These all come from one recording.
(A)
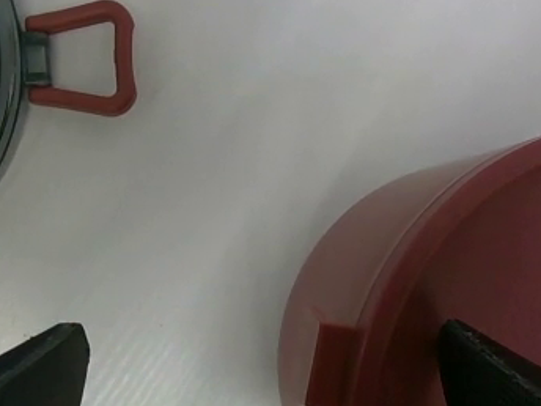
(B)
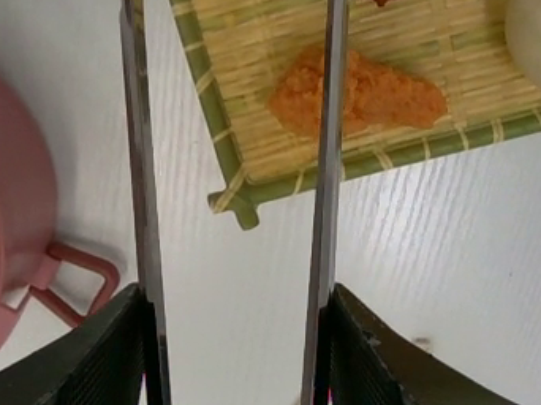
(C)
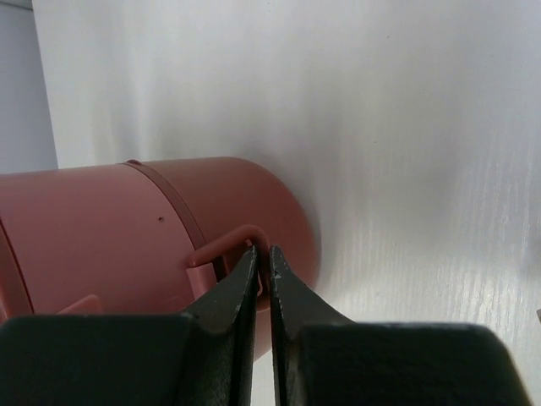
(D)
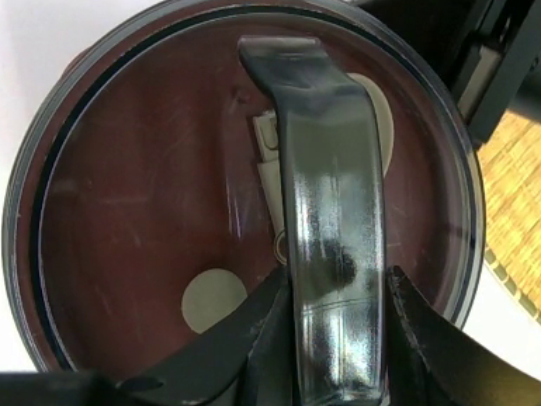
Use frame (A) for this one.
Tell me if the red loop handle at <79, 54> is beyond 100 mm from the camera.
yes
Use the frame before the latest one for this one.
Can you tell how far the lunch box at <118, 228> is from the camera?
127 mm
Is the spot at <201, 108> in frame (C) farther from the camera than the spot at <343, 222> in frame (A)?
yes
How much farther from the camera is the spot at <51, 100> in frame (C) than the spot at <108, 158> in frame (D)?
371 mm
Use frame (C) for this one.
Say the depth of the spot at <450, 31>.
153 mm
